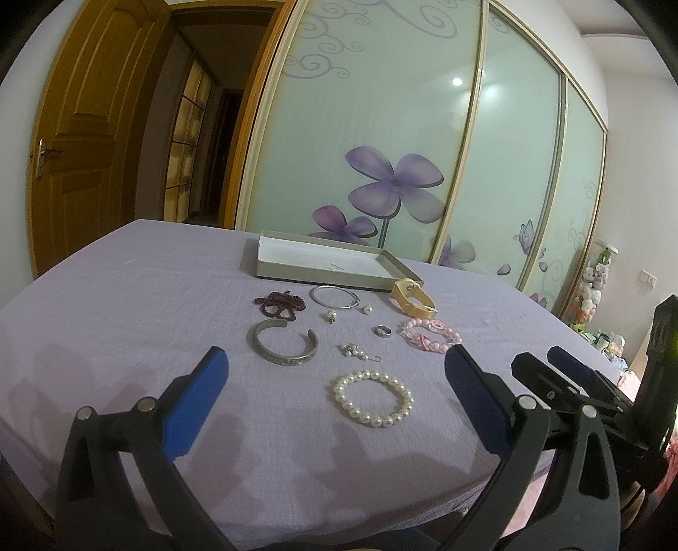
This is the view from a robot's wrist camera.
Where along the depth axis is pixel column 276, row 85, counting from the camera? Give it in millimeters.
Around 718 mm.
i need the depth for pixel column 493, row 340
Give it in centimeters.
Depth: 36.4 cm.
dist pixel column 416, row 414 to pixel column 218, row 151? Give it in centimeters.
Best guess: 412.3 cm.
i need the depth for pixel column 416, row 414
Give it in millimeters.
The depth is 203 mm.
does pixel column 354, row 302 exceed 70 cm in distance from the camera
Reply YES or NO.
NO
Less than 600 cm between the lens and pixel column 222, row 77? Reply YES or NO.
YES
